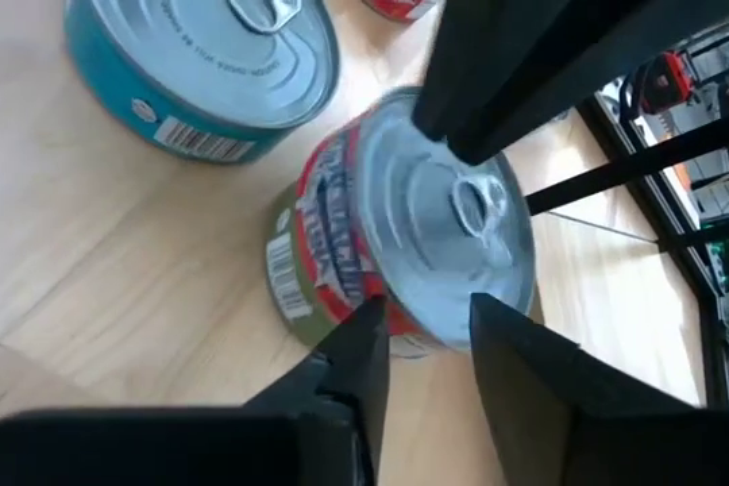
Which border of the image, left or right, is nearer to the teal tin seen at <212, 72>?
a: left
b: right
a
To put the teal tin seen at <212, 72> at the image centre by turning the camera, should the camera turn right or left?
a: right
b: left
b
